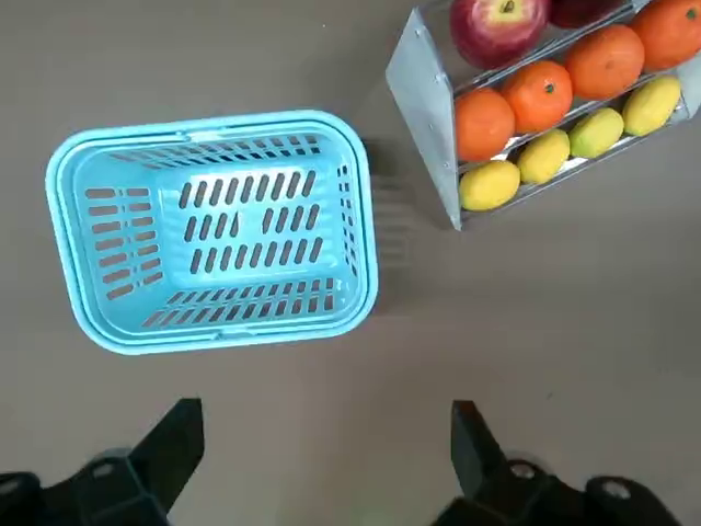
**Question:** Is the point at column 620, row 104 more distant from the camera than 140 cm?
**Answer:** No.

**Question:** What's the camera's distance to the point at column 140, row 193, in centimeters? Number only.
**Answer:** 55.6

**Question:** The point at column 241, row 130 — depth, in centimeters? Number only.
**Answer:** 41.7

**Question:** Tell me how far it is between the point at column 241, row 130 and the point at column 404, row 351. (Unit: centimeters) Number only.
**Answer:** 39.7

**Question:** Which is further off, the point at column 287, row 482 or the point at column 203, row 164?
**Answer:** point at column 287, row 482

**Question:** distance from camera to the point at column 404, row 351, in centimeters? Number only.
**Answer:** 64.9

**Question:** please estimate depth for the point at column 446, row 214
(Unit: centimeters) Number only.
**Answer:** 61.2

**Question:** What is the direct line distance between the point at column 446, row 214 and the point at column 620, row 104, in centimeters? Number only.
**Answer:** 26.8

